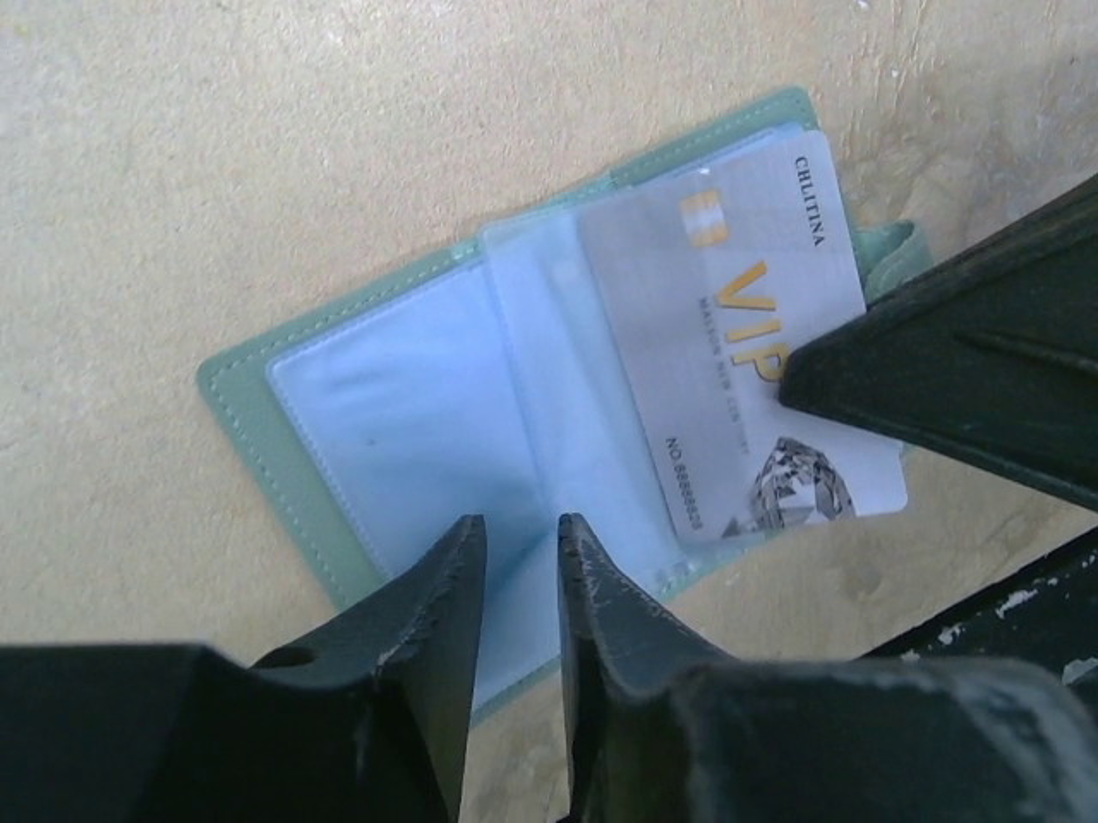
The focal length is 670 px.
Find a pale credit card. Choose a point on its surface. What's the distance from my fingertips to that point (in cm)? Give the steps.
Where the fingertips would meet: at (520, 529), depth ≈ 14.8 cm
Pale credit card: at (723, 264), depth ≈ 15.8 cm
Forward = object depth - fingertip depth = 15.8 - 14.8 = 1.0 cm
Right of the fingertips ≈ 4.7 cm
Down from the fingertips ≈ -6.1 cm
Straight-line distance = √(forward² + right² + down²) = √(1.0² + 4.7² + (-6.1)²) = 7.8 cm
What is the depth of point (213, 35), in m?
0.131
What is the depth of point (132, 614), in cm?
14.0
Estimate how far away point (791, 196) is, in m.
0.157
